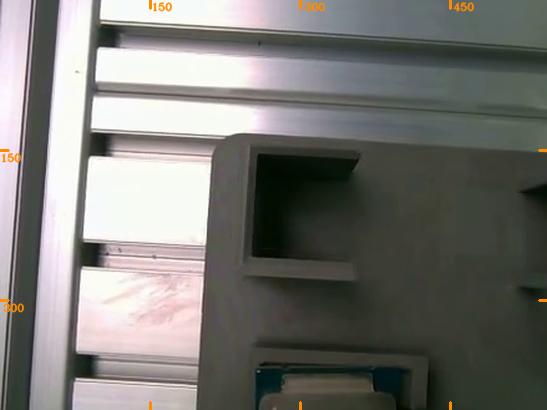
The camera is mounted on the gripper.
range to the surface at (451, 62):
18 centimetres.
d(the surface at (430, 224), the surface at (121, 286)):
11 centimetres.
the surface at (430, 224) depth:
17 centimetres.
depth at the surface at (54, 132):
18 centimetres.
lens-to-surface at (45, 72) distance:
19 centimetres.
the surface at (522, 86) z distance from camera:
18 centimetres.
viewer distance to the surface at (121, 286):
18 centimetres.
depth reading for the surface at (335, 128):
18 centimetres.
